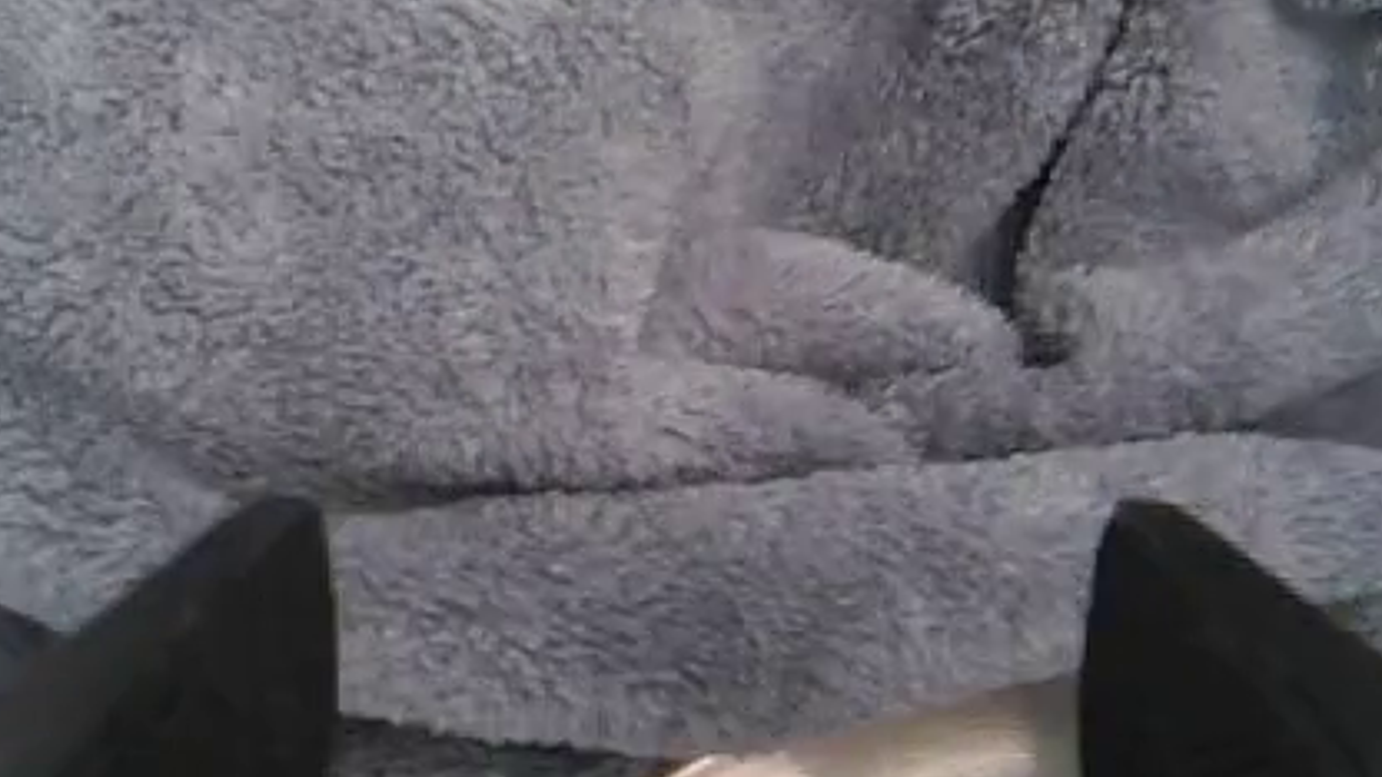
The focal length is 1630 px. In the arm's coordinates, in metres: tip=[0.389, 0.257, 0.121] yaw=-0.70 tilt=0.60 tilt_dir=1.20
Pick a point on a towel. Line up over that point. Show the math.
Towel: at (622, 78)
Spot straight below the gripper: (823, 661)
Offset right in the image ≈ -0.023 m
Offset up in the image ≈ 0.069 m
Image right, in the arm's axes = (cos(yaw), sin(yaw)) = (cos(-0.70), sin(-0.70)) = (0.765, -0.644)
Image up, in the arm's axes = (-sin(yaw), cos(yaw)) = (0.644, 0.765)
Move = offset right × image right + offset up × image up = -0.023 × (0.765, -0.644) + 0.069 × (0.644, 0.765) = (0.027, 0.068) m
New position = tip + move = (0.389, 0.257) + (0.027, 0.068) = (0.416, 0.325) m
Length of the move = √(0.027² + 0.068²) = 0.073 m
Lined up to begin with (within 0.02 m)? 0.073 ≥ 0.02, so no
